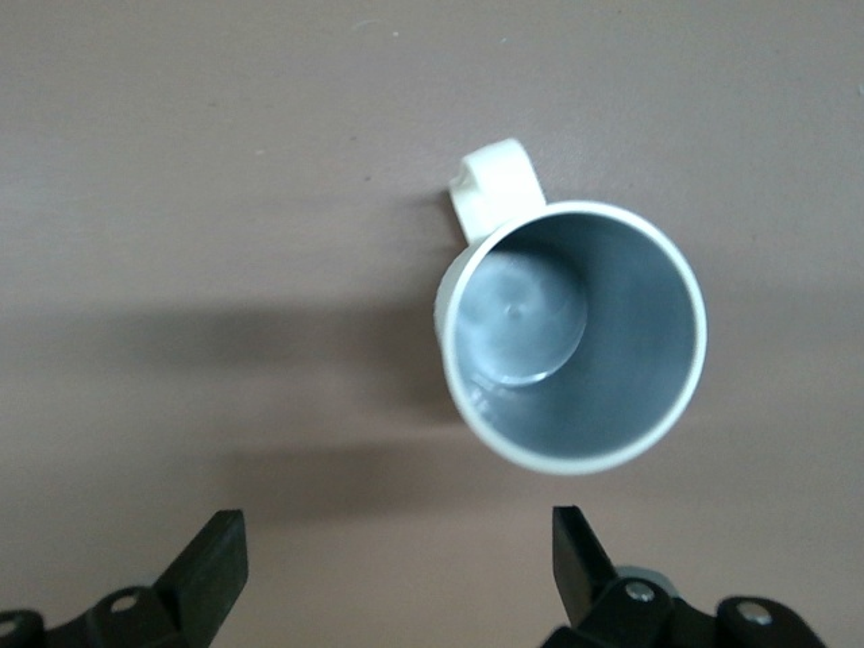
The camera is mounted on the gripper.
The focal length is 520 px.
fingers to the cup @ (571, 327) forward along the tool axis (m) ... 0.074
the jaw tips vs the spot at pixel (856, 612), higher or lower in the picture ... higher
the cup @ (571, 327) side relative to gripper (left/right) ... right
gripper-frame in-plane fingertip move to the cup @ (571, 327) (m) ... 0.072 to the right and 0.051 up
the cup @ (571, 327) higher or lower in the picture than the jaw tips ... higher
